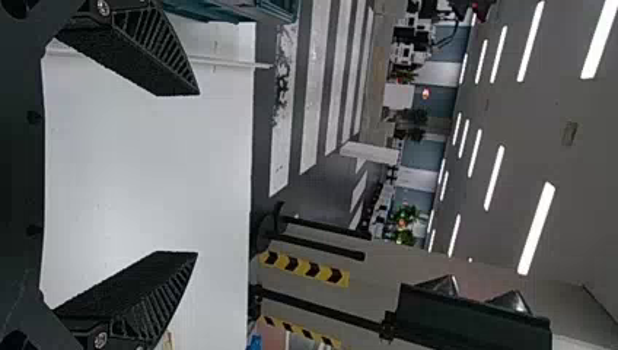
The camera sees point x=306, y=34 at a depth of 289.8 cm.
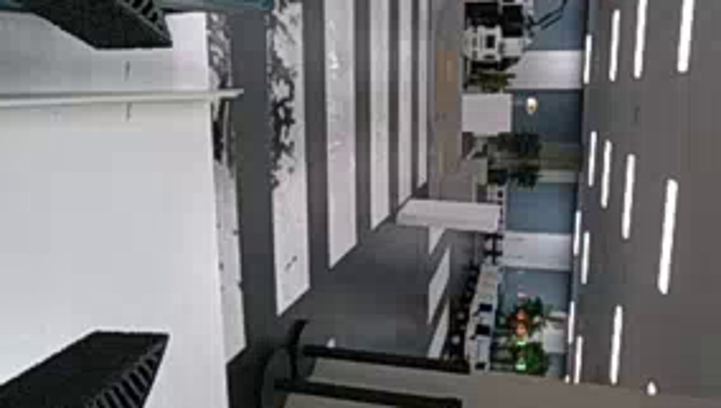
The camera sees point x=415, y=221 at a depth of 514.8 cm.
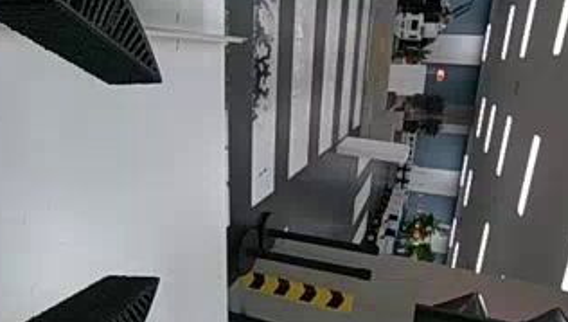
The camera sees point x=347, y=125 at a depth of 559.5 cm.
